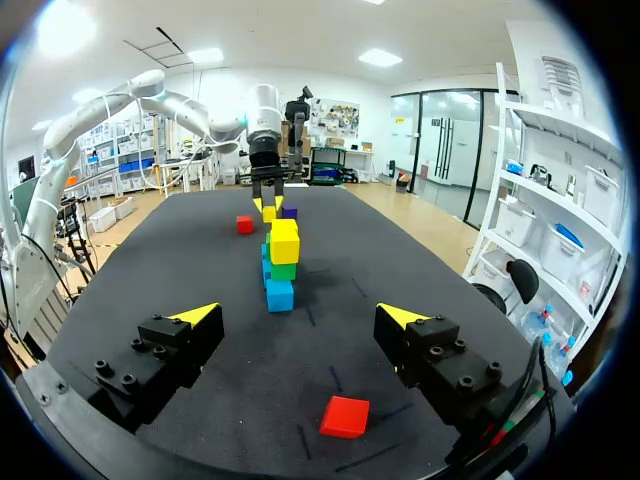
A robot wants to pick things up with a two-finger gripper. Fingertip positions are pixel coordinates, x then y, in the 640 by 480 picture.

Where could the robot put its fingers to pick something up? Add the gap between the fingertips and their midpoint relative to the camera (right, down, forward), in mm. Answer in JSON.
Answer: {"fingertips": [[262, 255], [305, 254]], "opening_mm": 52, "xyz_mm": [-27, 26, 254]}

